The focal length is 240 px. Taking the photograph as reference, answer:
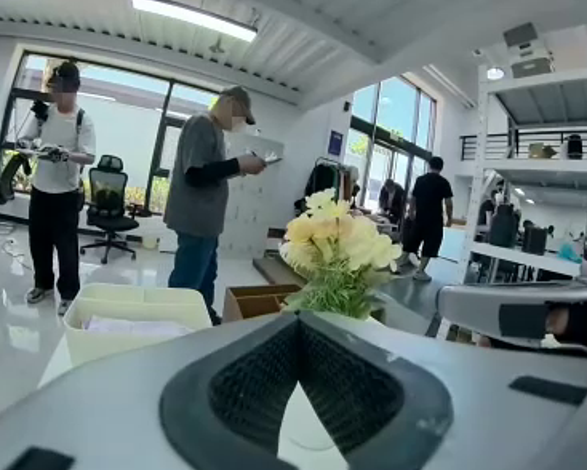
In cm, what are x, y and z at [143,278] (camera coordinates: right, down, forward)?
(-142.7, 45.7, 211.0)

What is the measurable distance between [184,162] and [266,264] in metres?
2.163

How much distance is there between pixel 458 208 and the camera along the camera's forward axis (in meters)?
6.532

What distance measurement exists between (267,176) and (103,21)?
3119mm

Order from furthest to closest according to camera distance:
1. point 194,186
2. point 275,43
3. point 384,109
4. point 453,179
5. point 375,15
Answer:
point 453,179, point 384,109, point 275,43, point 375,15, point 194,186

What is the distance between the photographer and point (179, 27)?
2081 mm

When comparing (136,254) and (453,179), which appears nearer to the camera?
(136,254)

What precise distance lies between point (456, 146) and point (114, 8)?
8.393m

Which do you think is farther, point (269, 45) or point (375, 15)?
point (269, 45)

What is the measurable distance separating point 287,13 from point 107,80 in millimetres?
2891

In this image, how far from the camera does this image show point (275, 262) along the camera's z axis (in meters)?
3.251

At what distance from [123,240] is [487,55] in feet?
24.949

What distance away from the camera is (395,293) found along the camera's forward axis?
7.429 ft

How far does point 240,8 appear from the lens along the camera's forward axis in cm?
173.4

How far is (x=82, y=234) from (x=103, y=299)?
3531 mm

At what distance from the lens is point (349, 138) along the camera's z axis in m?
4.518

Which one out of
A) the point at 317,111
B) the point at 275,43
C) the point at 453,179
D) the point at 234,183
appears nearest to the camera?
the point at 275,43

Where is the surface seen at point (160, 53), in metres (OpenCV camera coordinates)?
(-1.888, -2.481, 2.530)

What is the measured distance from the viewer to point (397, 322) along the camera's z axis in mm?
1951

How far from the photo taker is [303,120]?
3.866m

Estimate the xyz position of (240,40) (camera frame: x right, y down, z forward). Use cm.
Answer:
(-65.0, -233.5, 231.4)

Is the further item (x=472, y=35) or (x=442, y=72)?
(x=442, y=72)

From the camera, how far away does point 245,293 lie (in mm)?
545
